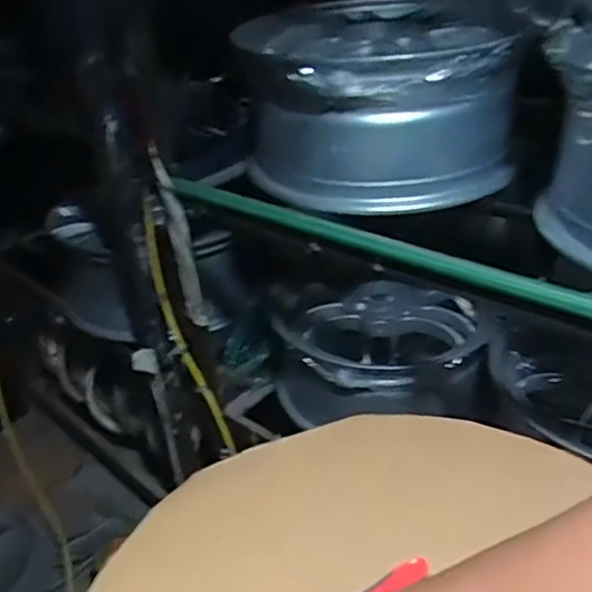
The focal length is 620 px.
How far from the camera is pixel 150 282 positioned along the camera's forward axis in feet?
4.152

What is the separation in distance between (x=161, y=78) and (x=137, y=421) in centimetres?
104.4

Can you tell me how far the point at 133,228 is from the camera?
122.8 cm

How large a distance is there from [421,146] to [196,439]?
1.043 metres

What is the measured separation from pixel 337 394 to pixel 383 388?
0.086 m

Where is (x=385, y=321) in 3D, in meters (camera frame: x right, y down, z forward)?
(0.177, 0.050, 1.225)

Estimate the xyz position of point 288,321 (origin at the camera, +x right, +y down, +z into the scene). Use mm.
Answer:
(-15, 51, 1259)

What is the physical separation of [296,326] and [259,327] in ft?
0.519

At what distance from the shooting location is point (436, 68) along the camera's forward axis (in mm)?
803

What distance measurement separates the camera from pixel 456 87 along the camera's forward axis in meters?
0.817

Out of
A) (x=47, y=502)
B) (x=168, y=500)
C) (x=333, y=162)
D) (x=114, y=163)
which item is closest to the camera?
(x=168, y=500)

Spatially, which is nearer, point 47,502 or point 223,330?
point 223,330

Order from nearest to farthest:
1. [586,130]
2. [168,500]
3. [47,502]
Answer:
[168,500]
[586,130]
[47,502]

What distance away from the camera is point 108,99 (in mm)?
1122

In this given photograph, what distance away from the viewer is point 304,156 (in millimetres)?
1061

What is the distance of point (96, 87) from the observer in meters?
1.100

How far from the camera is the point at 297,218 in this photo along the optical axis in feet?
2.859

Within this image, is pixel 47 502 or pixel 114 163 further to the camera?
pixel 47 502

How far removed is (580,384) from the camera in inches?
39.98

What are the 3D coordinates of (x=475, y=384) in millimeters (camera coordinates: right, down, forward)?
(334, 166, 1154)

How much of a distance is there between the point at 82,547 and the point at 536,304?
161.9 cm

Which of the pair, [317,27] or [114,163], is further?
[114,163]

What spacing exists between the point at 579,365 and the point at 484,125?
425mm
